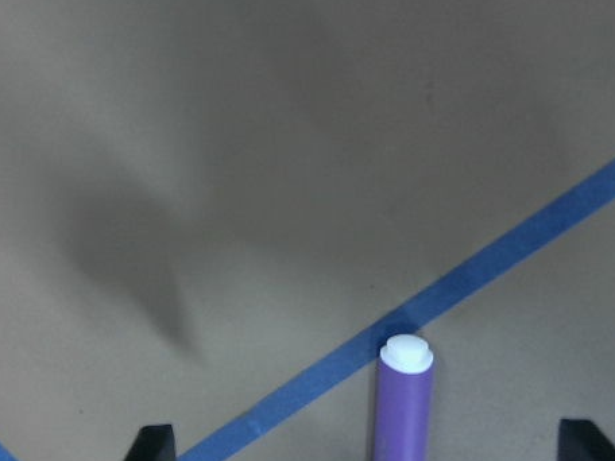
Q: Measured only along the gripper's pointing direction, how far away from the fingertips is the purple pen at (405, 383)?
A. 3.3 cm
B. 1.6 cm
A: B. 1.6 cm
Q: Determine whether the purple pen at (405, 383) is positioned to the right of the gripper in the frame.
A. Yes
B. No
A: A. Yes
